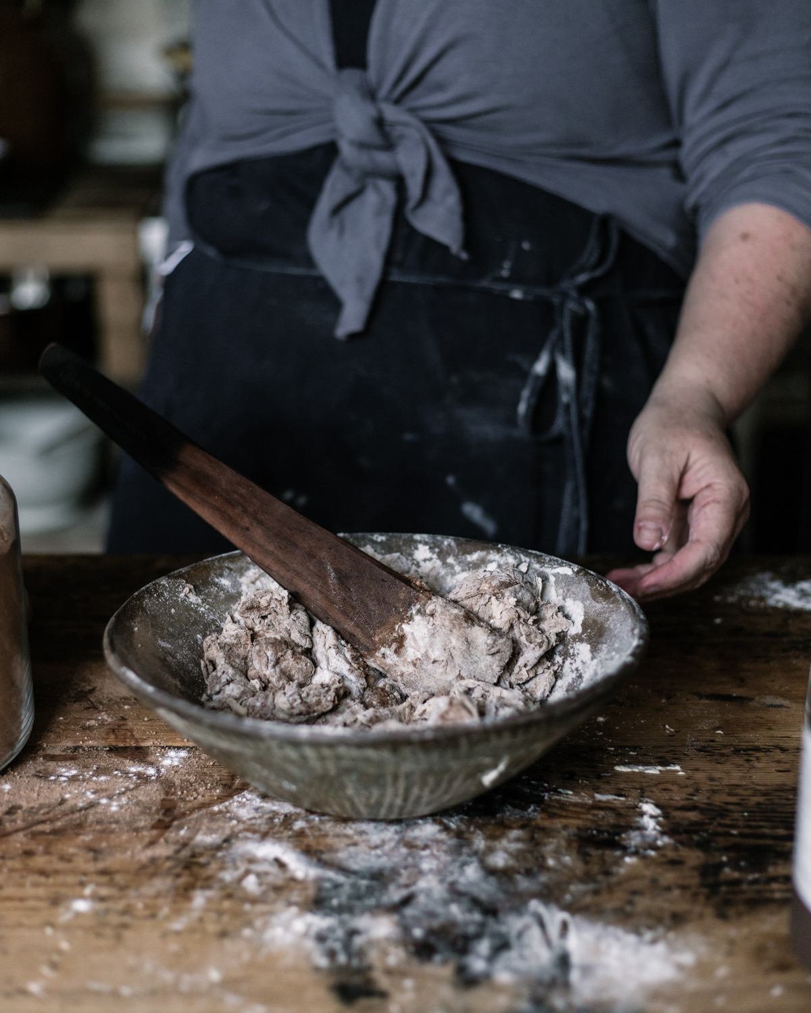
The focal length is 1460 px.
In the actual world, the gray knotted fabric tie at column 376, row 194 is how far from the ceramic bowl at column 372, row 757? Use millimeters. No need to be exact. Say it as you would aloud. Five hundred thirty-seven millimetres
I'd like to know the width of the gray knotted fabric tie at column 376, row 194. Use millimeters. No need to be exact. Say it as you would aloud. One hundred one millimetres
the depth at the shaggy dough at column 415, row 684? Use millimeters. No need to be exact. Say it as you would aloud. Seven hundred seventy-two millimetres
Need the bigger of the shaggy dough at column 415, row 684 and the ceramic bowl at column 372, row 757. The ceramic bowl
